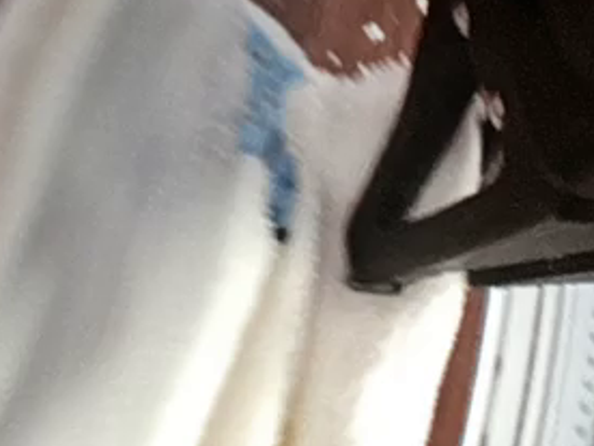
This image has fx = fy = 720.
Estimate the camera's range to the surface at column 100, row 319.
About 13.8 cm
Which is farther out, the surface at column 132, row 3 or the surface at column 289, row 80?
The surface at column 289, row 80
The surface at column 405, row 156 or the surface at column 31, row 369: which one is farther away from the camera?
The surface at column 405, row 156
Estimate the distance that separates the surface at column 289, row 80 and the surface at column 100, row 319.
About 7.6 cm
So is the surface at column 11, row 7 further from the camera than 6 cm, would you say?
Yes
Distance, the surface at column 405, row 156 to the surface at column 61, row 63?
About 7.2 cm
